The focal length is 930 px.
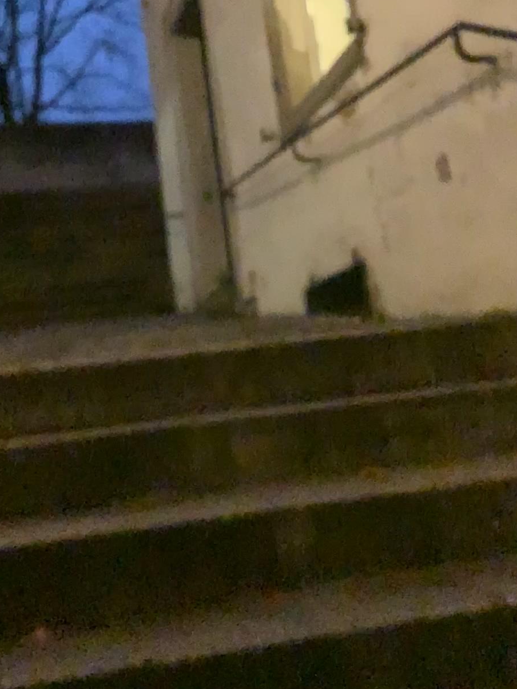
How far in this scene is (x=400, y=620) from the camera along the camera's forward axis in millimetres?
1569

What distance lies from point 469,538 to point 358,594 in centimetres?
27

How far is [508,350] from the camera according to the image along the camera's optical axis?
8.35ft

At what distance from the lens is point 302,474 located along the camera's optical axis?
2013mm

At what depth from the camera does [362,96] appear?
362cm

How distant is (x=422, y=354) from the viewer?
8.17 feet

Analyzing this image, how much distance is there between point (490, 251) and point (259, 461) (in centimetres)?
116

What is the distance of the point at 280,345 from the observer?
251cm

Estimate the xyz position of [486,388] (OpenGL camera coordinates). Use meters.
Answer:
(0.57, -0.11, -2.31)

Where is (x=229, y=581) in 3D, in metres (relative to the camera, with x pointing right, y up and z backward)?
(-0.05, -0.44, -1.76)

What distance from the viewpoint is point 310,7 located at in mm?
4759

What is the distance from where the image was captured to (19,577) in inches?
66.9

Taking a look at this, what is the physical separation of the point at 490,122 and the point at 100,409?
4.67ft

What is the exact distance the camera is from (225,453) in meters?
2.08

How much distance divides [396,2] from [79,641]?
2472 millimetres

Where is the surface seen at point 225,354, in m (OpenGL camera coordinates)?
(-0.09, -0.03, -2.50)

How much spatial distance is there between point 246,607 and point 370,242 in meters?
2.18
